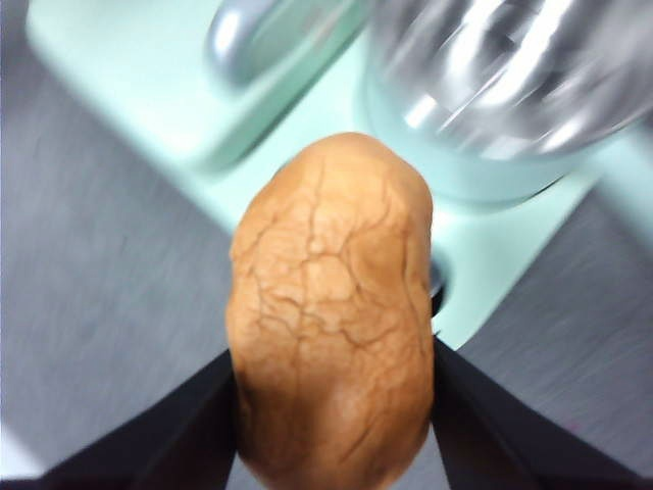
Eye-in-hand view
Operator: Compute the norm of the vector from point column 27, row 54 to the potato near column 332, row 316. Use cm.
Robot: 43.5 cm.
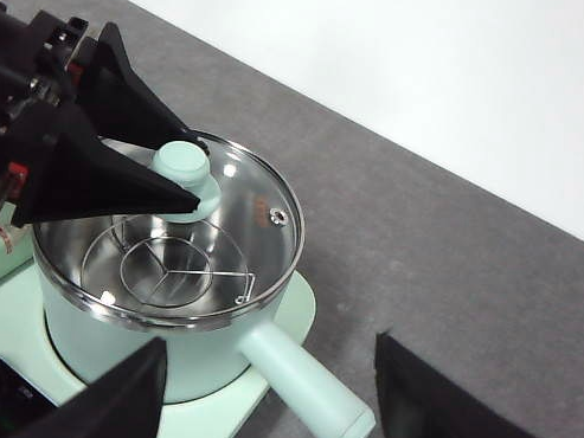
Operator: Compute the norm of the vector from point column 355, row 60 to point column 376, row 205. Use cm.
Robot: 19.9 cm.
